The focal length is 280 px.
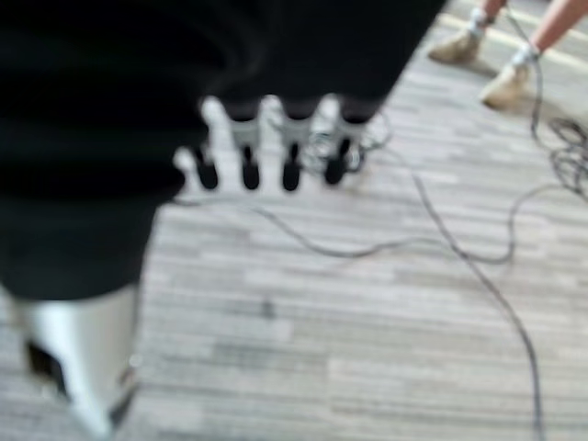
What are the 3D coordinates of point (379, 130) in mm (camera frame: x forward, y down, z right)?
(708, -242, 225)

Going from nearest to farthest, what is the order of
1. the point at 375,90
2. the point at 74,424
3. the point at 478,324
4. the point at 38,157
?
the point at 38,157 → the point at 375,90 → the point at 74,424 → the point at 478,324

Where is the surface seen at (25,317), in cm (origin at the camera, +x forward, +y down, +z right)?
(9.8, 3.3, -9.4)

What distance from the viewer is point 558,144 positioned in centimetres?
73.2

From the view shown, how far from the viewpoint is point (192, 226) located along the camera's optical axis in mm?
490

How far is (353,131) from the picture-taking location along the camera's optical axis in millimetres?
150

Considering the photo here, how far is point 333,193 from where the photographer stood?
56.8cm

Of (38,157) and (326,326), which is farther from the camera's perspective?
(326,326)

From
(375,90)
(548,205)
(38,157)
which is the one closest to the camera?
(38,157)

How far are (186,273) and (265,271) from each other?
0.12m

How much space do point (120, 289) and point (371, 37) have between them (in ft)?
0.42

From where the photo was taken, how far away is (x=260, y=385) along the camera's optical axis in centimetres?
36.0

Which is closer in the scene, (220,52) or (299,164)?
(220,52)

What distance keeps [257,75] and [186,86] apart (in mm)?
46

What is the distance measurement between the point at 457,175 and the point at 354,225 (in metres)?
0.30

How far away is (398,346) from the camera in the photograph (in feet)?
1.32

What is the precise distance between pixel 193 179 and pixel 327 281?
32.7 cm

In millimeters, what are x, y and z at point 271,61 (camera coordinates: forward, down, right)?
(102, -60, -7)

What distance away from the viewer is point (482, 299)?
45.8cm

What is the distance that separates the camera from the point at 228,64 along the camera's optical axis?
0.08m

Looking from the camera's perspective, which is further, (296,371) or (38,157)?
(296,371)

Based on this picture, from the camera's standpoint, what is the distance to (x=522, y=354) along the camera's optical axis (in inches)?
16.23

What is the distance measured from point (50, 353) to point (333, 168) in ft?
0.54
